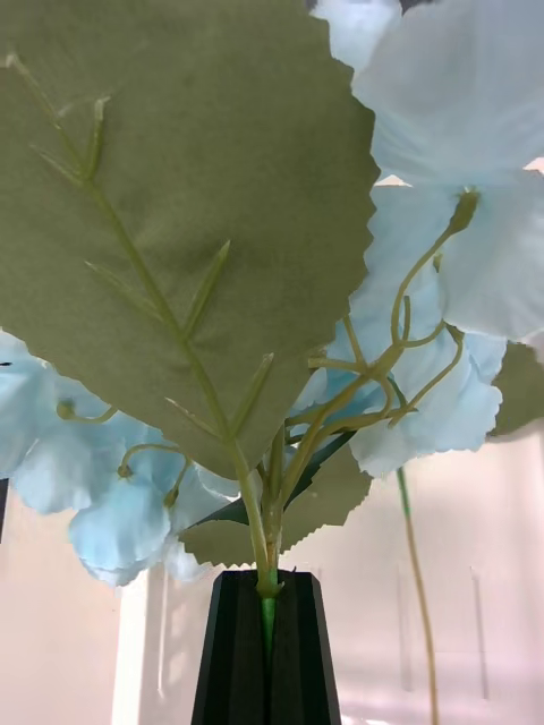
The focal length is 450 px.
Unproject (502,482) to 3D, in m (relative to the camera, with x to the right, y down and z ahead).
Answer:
(0.166, 0.085, 0.314)

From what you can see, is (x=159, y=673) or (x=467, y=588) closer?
(x=159, y=673)

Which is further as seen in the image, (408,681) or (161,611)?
(408,681)

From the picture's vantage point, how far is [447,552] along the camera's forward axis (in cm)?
31.0

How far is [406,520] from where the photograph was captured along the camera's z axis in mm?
320

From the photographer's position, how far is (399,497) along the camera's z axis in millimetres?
325

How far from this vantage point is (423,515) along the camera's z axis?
319 mm

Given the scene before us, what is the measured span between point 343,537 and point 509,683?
0.13 metres

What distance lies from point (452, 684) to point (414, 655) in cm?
2.8

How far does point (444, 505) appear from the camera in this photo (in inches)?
12.51

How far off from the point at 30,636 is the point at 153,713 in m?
0.18

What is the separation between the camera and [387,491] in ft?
1.07

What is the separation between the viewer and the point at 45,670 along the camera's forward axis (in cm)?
34.2

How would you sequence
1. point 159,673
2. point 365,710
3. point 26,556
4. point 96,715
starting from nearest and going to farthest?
point 159,673, point 365,710, point 96,715, point 26,556

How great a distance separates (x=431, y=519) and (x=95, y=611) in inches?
10.54

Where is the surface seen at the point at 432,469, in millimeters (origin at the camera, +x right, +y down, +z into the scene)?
(120, 79, 325)

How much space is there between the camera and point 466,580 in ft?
0.99
